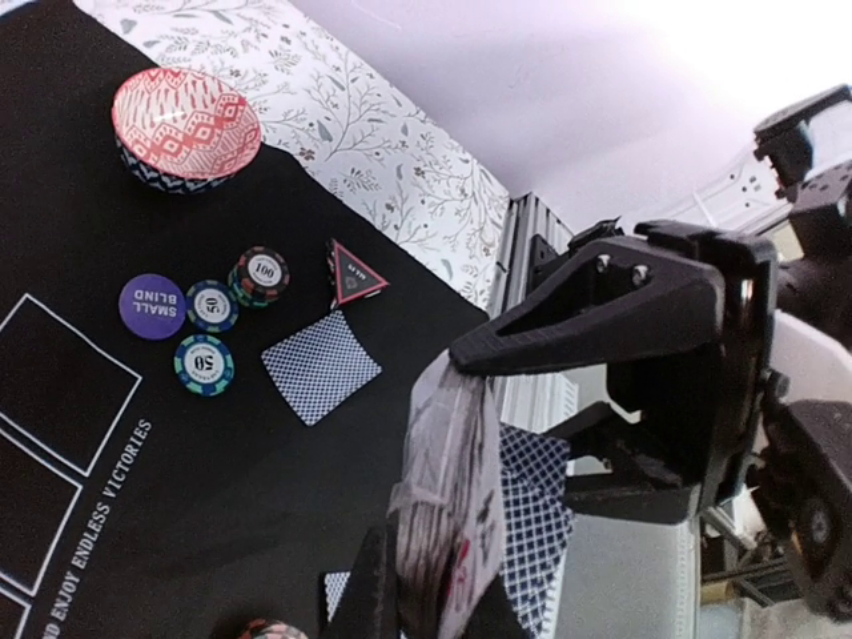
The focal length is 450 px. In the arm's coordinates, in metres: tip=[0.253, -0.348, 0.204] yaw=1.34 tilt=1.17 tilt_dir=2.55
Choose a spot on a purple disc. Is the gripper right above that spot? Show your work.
Purple disc: pixel (152, 305)
Where the gripper would land: (423, 543)
Gap right in the image: about -0.067 m
Gap up in the image: about 0.139 m
Image right, in the arm's axes = (cos(yaw), sin(yaw)) = (cos(1.34), sin(1.34)) = (0.229, 0.973)
Image up, in the arm's axes = (-sin(yaw), cos(yaw)) = (-0.973, 0.229)
Move = gap right * image right + gap up * image up = -0.067 * (0.229, 0.973) + 0.139 * (-0.973, 0.229) = (-0.151, -0.033) m
New position = tip + move = (0.253, -0.348) + (-0.151, -0.033) = (0.102, -0.381) m
Distance to move = sqrt((-0.151)^2 + (-0.033)^2) = 0.155 m
Lined up (within 0.02 m)? 0.155 >= 0.02, so no
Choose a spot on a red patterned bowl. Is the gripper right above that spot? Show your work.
Red patterned bowl: pixel (188, 132)
Where the gripper would land: (423, 543)
Gap right in the image: about -0.100 m
Gap up in the image: about 0.293 m
Image right, in the arm's axes = (cos(yaw), sin(yaw)) = (cos(1.34), sin(1.34)) = (0.229, 0.973)
Image up, in the arm's axes = (-sin(yaw), cos(yaw)) = (-0.973, 0.229)
Move = gap right * image right + gap up * image up = -0.100 * (0.229, 0.973) + 0.293 * (-0.973, 0.229) = (-0.308, -0.030) m
New position = tip + move = (0.253, -0.348) + (-0.308, -0.030) = (-0.055, -0.378) m
Distance to move = sqrt((-0.308)^2 + (-0.030)^2) = 0.309 m
Lined up (within 0.02 m)? 0.309 >= 0.02, so no
